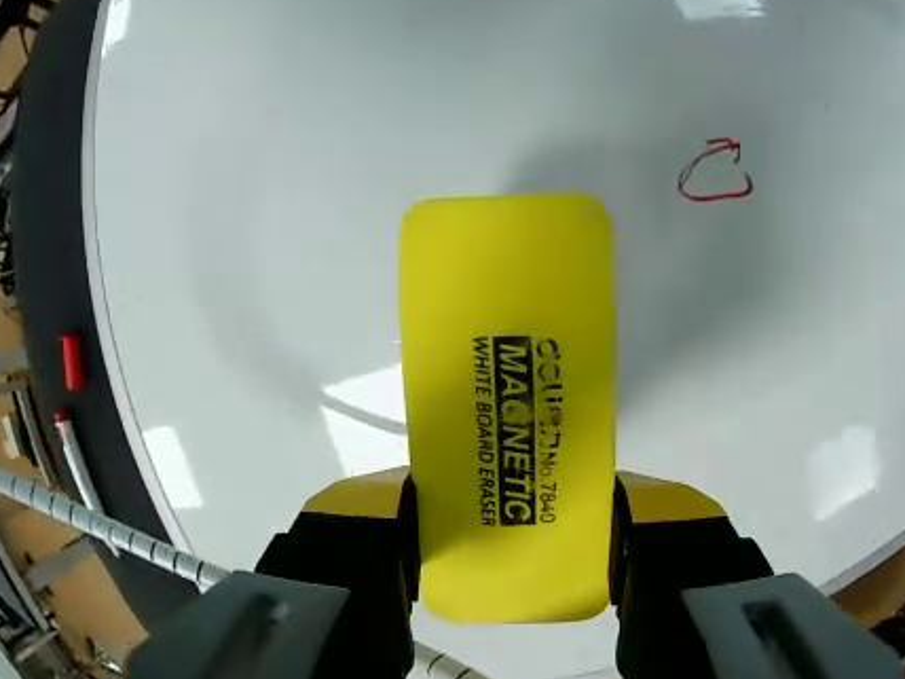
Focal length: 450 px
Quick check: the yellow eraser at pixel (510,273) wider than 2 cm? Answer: Yes
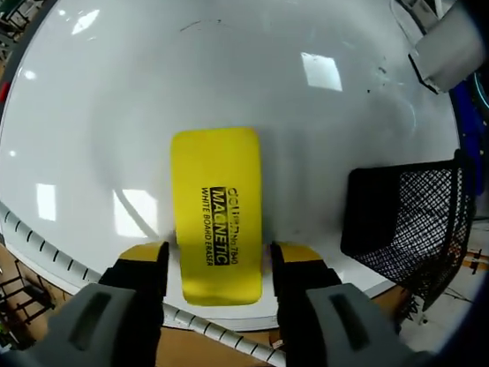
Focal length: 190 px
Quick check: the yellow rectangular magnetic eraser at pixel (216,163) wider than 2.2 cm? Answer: Yes
